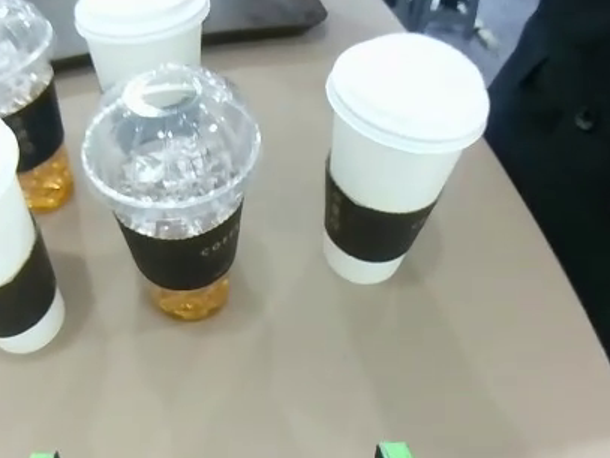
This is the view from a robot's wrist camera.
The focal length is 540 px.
Along the camera's viewing axis, the surface at column 498, row 45 is two hundred thirty-five centimetres out.
The surface at column 432, row 410 has a depth from the camera of thirty-four centimetres.
The z-distance from the camera to the surface at column 388, row 135 is twenty-seven centimetres.
The distance separating the surface at column 498, row 45 and the surface at column 388, row 135 is roughly two hundred forty centimetres.
Depth-wise, the surface at column 358, row 15 exceeds the surface at column 571, row 457 by thirty-one centimetres.
The vector from the surface at column 328, row 241 to the surface at column 165, row 425 has a length of seventeen centimetres.
The surface at column 328, row 241 appears at a camera distance of thirty-nine centimetres.
The estimated depth of the surface at column 165, row 425 from the camera is thirty-two centimetres.
